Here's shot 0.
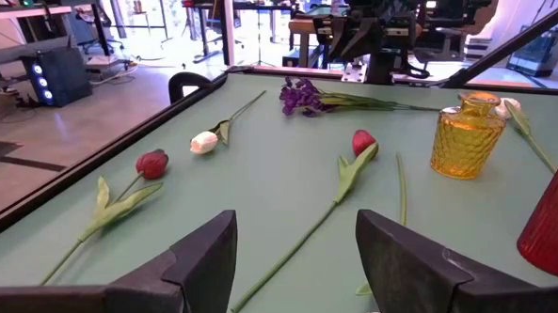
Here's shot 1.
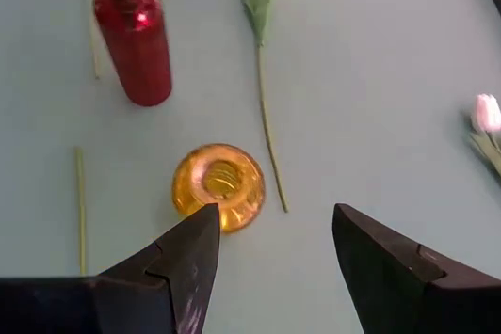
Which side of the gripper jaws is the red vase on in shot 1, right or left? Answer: Left
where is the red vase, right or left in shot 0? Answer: Right
